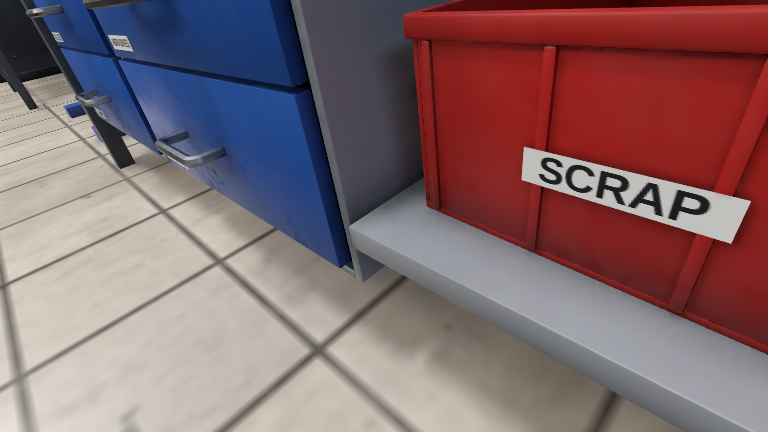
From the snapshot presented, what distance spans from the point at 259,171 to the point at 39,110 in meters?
2.395

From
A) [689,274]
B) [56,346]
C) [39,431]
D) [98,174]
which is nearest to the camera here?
[689,274]

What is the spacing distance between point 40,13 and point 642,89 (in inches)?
37.97

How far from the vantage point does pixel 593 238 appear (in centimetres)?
23.9

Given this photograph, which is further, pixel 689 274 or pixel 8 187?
pixel 8 187

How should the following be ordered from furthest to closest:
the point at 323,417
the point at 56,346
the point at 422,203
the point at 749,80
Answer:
the point at 56,346
the point at 323,417
the point at 422,203
the point at 749,80

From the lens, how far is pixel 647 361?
20.2 centimetres

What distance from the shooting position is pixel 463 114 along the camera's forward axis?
270 mm

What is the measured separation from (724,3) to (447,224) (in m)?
0.422

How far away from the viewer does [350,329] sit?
1.748ft

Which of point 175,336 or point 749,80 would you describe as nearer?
point 749,80

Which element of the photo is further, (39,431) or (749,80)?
(39,431)

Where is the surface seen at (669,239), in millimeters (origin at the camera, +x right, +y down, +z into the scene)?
(153, 13, 205)

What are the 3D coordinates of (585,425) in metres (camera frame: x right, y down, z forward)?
(0.205, 0.213, 0.390)

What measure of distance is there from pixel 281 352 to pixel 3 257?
0.751 metres

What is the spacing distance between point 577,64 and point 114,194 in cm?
115.3

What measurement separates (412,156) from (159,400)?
1.431 ft

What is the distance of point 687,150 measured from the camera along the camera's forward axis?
181 mm

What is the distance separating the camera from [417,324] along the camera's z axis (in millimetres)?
524

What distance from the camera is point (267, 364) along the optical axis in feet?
1.651

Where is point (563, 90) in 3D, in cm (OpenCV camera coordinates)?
(9.9, -6.9, 21.1)

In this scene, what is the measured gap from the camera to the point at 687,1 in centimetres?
45.1

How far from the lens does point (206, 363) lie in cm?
51.8
